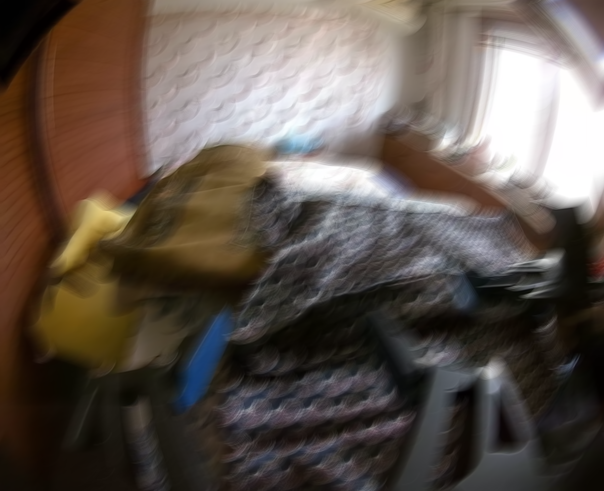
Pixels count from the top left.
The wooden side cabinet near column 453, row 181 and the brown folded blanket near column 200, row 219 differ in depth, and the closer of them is the brown folded blanket.
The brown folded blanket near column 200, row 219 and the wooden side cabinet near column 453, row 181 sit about 1745 millimeters from each other.
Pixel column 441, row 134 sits 1418 millimeters from the camera.
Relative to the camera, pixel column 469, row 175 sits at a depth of 1192 millimeters.
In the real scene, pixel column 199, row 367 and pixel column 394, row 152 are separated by 2303 millimeters, point to point.
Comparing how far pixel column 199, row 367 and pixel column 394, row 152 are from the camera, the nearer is pixel column 199, row 367.
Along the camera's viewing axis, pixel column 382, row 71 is 1606 millimeters out.
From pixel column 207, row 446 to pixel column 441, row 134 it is 2097 millimeters.
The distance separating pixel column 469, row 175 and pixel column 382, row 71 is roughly 1331 millimeters.
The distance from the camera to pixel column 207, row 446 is 98 millimeters.
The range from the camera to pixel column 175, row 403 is 55 millimeters.
